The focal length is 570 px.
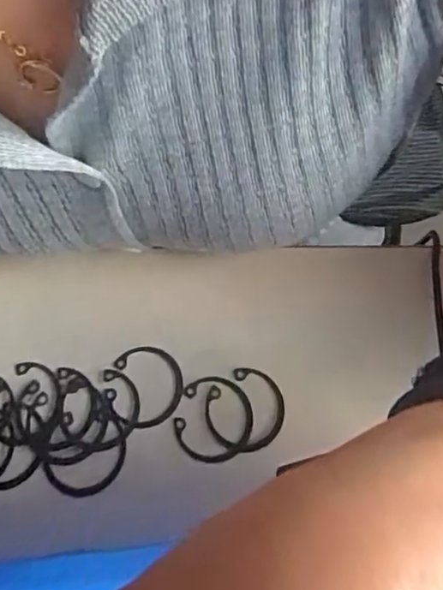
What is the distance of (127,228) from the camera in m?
0.252

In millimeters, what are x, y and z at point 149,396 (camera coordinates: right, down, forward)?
(-33, 44, 275)

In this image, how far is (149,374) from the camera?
0.278 m

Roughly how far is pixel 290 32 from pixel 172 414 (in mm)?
178

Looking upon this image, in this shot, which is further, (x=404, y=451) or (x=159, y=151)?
(x=159, y=151)

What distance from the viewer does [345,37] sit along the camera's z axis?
172mm

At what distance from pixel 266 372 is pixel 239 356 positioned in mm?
15

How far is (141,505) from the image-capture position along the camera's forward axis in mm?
265

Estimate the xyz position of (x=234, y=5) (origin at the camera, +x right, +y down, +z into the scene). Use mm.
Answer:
(4, -86, 155)

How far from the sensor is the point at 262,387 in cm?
27.5

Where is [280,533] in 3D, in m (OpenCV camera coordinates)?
(0.011, 0.040, 0.107)

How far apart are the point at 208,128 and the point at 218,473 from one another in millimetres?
152

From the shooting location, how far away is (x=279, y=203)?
0.230 metres

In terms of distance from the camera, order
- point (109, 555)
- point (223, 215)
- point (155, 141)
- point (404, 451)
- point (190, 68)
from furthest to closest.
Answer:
point (109, 555), point (223, 215), point (155, 141), point (190, 68), point (404, 451)

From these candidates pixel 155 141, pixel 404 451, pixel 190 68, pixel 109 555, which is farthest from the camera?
pixel 109 555

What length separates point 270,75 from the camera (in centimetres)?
17.6

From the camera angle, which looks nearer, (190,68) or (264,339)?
(190,68)

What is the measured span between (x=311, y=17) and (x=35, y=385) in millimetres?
205

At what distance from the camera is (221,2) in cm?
15.4

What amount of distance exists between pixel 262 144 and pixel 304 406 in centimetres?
12.7

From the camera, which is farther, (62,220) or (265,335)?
(265,335)

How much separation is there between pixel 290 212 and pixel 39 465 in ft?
0.513

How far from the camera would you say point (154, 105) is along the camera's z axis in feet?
0.614
